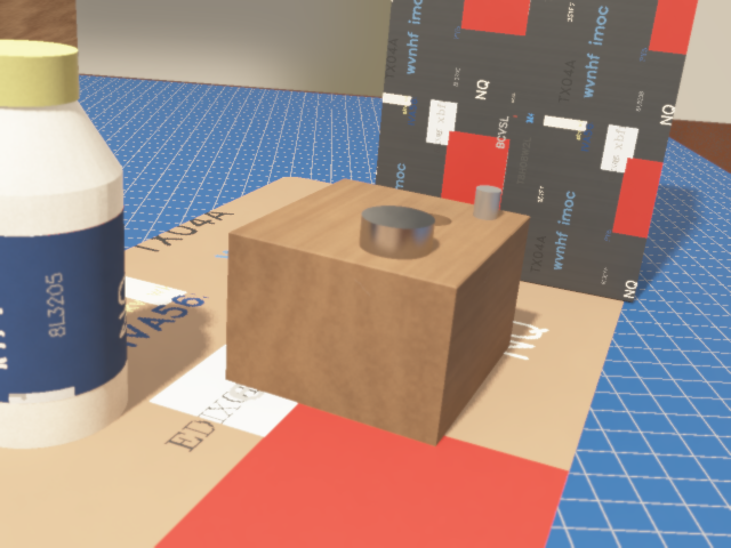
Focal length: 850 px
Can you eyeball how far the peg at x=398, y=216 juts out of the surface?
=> ~1.0 centimetres
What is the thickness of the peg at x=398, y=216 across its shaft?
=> ~2.4 centimetres
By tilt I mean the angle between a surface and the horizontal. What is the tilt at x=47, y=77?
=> ~90°
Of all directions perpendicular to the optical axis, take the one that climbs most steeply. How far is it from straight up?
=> ~21°
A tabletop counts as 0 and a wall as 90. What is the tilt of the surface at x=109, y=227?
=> ~90°
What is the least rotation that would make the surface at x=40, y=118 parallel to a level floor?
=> ~59°
